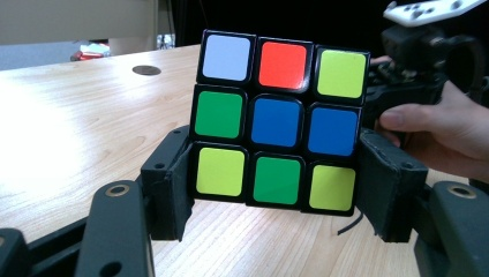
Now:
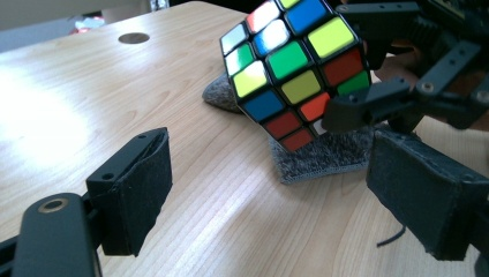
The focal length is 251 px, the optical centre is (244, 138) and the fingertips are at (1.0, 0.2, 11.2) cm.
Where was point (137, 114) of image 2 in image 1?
[146, 140]
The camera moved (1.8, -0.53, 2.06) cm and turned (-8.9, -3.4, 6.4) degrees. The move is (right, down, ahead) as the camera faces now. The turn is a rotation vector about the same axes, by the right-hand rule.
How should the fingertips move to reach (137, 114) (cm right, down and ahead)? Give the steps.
Same point in image 1: (146, 140)
Lens distortion: small
Corrected for the turn = (146, 140) rotated by (8.9, 3.4, -6.4) degrees = (161, 111)
Disparity in x = 161 − 137 = 24 px
Pixels from centre = 161 − 244 = -83 px
Depth = (focal length × move right − pixels from centre × move ahead) / disparity = (251 × 1.8 − (-83) × 2.06) / 24 = (451.8 − (-170.98)) / 24 = 622.78 / 24 = 25.9 cm
Right of the camera = (x − centre x) × depth / focal length = (137 − 244) × 25.9 / 251 = -11.0 cm
Down from the camera = (y − centre y) × depth / focal length = (114 − 138) × 25.9 / 251 = -2.5 cm
From the fingertips = (right, down, depth) − fingertips = (-11.0, -2.5, 25.9) − (1.0, 0.2, 11.2) = (-12.0, -2.7, 14.7) cm
Is that point where the fingertips would close? no
